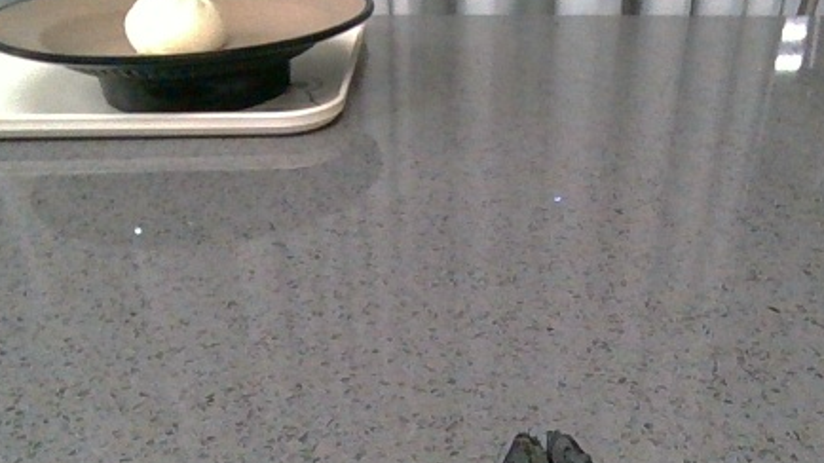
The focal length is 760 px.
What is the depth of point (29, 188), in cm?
35.6
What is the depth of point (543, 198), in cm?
35.0
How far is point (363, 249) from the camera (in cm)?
30.5
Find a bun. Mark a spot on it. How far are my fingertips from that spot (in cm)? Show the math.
Where the fingertips would meet: pixel (523, 454), depth ≈ 10.0 cm
Bun: pixel (173, 19), depth ≈ 43.7 cm
Forward = object depth - fingertip depth = 43.7 - 10.0 = 33.7 cm
Right of the fingertips ≈ -17.7 cm
Down from the fingertips ≈ -17.6 cm
Distance = √(forward² + right² + down²) = √(33.7² + (-17.7)² + (-17.6)²) = 41.9 cm
